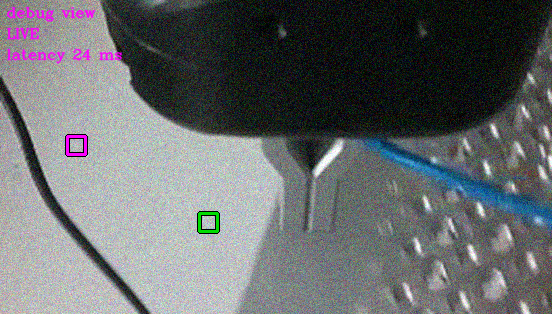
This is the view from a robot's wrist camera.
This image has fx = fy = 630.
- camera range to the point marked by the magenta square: 137.2 cm
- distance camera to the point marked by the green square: 115.3 cm
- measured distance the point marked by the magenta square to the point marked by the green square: 40.5 cm
